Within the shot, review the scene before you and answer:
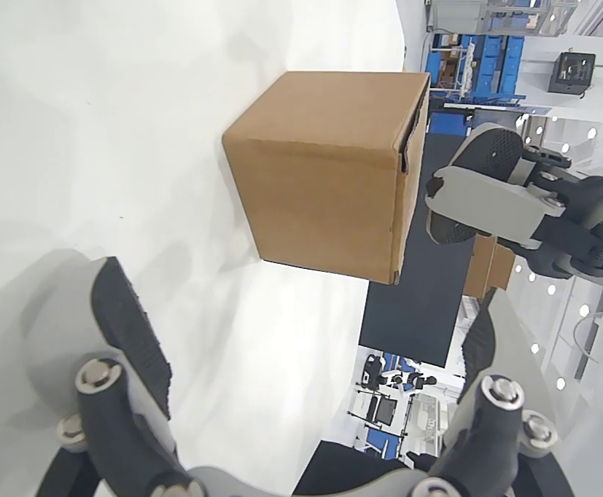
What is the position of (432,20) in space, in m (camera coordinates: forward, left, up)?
(5.826, -2.152, 3.762)

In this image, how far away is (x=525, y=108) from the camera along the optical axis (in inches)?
280.33

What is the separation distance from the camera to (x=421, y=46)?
5.81 metres

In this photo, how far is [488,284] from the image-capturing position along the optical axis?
3.710 ft

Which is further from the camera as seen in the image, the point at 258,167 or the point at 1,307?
the point at 258,167

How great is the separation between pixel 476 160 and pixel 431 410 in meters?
7.91

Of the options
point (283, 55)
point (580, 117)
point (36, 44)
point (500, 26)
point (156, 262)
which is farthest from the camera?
point (580, 117)

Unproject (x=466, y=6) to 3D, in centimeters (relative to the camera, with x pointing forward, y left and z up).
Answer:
(531.2, -249.8, 368.4)

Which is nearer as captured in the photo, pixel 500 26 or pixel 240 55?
pixel 240 55

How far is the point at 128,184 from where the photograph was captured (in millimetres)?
122

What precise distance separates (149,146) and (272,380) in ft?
0.69

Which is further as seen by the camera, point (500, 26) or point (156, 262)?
point (500, 26)

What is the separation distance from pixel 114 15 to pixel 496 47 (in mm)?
8338

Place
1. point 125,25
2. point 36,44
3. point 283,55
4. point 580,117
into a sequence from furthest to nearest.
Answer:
point 580,117
point 283,55
point 125,25
point 36,44

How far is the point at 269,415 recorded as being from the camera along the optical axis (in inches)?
11.17

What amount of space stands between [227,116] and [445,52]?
803.8 centimetres

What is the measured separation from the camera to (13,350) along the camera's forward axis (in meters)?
0.09

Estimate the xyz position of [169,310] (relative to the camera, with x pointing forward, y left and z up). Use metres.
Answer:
(0.152, 0.058, -0.027)

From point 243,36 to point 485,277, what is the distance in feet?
3.80

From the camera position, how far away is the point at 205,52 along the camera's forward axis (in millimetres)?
149

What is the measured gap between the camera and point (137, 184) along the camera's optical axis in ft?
0.41

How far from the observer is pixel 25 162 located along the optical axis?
9.0cm

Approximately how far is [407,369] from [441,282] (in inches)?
267.48
